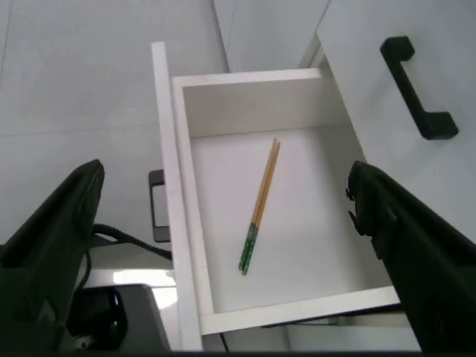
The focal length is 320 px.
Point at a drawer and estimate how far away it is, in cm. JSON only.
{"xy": [317, 277], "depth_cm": 46.3}
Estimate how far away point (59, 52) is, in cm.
113.3
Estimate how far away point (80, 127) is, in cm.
100.1
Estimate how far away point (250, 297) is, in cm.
45.5
